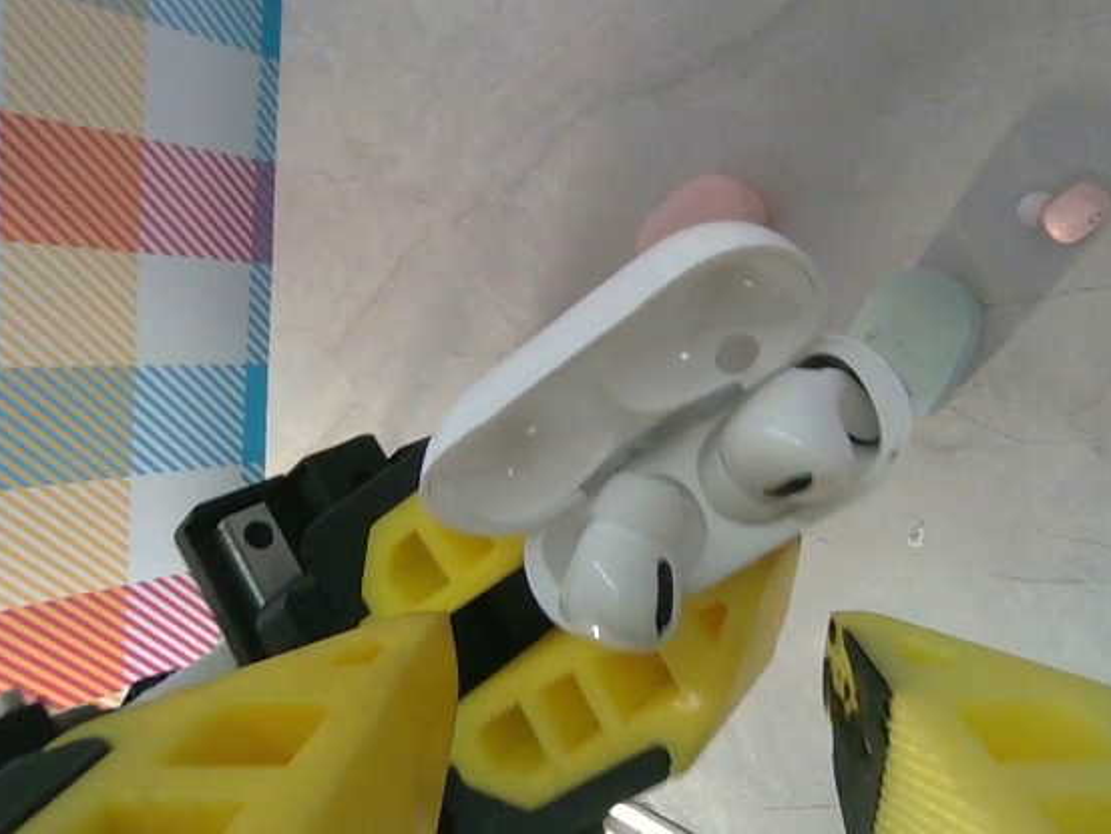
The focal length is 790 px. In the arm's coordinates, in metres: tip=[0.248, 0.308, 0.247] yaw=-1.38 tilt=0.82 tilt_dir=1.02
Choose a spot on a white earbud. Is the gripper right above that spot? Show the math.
White earbud: at (619, 591)
Going straight down, the gripper lands at: (682, 634)
Gap right in the picture ≈ -0.006 m
Gap up in the picture ≈ 0.005 m
Picture right, in the arm's axes = (cos(yaw), sin(yaw)) = (cos(-1.38), sin(-1.38)) = (0.190, -0.982)
Picture up, in the arm's axes = (-sin(yaw), cos(yaw)) = (0.982, 0.190)
Move = gap right × picture right + gap up × picture up = -0.006 × (0.190, -0.982) + 0.005 × (0.982, 0.190) = (0.004, 0.007) m
Goal = tip + move = (0.248, 0.308) + (0.004, 0.007) = (0.252, 0.315) m
Length of the move = √(0.004² + 0.007²) = 0.008 m
Lined up (within 0.02 m)? 0.008 < 0.02, so yes
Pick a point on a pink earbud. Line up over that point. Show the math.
Pink earbud: at (1073, 212)
Going straight down, the gripper lands at: (682, 634)
Gap right in the picture ≈ 0.014 m
Gap up in the picture ≈ 0.089 m
Picture right, in the arm's axes = (cos(yaw), sin(yaw)) = (cos(-1.38), sin(-1.38)) = (0.190, -0.982)
Picture up, in the arm's axes = (-sin(yaw), cos(yaw)) = (0.982, 0.190)
Move = gap right × picture right + gap up × picture up = 0.014 × (0.190, -0.982) + 0.089 × (0.982, 0.190) = (0.090, 0.003) m
Goal = tip + move = (0.248, 0.308) + (0.090, 0.003) = (0.338, 0.311) m
Length of the move = √(0.090² + 0.003²) = 0.090 m
Lined up before the move (within 0.02 m)? 0.090 ≥ 0.02, so no
